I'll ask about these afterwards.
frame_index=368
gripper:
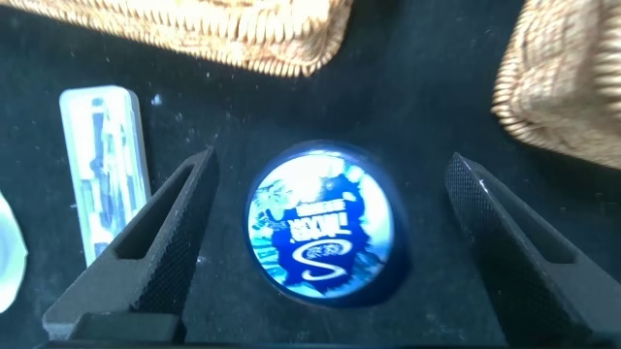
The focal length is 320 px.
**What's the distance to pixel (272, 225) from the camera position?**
Around 101 millimetres.

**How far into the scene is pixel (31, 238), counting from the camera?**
Around 185 millimetres.

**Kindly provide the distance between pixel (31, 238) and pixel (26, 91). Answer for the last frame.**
Around 85 millimetres.

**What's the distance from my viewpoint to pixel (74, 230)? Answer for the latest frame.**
Around 182 millimetres.

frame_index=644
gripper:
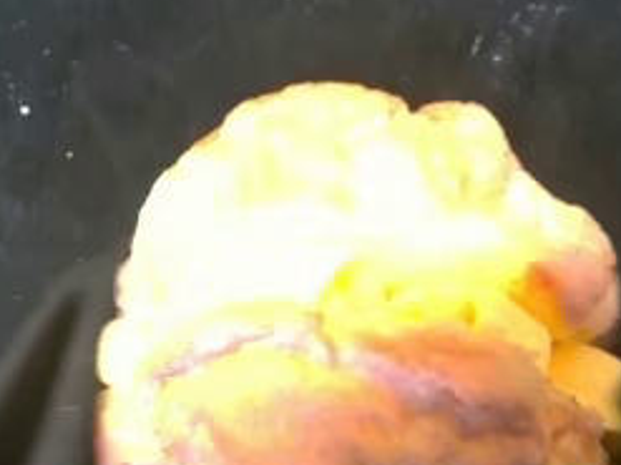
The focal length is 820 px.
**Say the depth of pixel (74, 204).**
Around 125 millimetres.

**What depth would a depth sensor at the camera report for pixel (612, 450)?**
Around 94 millimetres.

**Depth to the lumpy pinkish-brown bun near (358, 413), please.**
Around 77 millimetres.

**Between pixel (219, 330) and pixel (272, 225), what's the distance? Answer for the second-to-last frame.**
Around 115 millimetres.

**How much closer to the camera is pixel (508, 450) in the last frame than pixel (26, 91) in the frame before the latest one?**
96 millimetres.

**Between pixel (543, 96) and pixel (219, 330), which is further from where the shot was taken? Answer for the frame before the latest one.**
Pixel (219, 330).

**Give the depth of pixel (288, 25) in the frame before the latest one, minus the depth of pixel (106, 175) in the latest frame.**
-31 millimetres.

